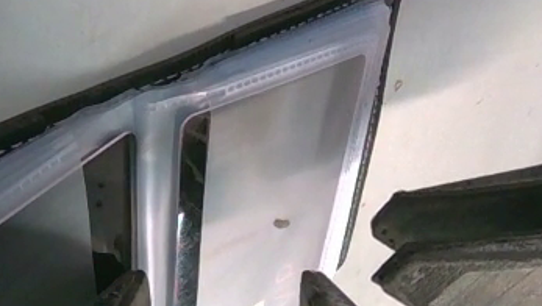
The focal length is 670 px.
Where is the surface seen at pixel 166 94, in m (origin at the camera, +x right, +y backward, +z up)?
(-0.020, -0.126, 0.011)

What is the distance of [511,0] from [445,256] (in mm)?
127

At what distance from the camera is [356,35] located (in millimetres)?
158

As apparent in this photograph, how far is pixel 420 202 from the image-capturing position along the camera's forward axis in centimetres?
16.9

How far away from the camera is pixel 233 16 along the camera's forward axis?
0.454 ft

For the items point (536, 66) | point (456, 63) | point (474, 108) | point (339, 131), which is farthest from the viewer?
point (536, 66)

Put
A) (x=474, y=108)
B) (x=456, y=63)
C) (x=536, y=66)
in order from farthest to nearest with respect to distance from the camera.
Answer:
(x=536, y=66) → (x=474, y=108) → (x=456, y=63)

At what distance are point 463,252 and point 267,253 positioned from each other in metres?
0.051

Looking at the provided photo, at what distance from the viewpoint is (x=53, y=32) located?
107 millimetres

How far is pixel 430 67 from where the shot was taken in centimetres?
22.0

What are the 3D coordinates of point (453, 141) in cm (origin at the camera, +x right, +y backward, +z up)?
(7.1, -27.0, 0.4)

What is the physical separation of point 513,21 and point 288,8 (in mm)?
134

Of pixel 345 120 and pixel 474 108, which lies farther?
pixel 474 108

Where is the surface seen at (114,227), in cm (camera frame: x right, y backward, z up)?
(-3.2, -13.3, -1.5)

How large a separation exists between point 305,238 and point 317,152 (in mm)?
30

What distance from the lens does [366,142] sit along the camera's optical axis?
0.636ft

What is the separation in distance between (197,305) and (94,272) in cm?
3.8

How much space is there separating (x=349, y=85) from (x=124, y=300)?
7.9cm

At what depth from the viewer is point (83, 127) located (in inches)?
4.60

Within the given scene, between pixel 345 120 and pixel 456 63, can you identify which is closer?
pixel 345 120

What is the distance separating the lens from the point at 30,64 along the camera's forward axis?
0.107 meters

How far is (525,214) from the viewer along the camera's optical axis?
0.169 metres
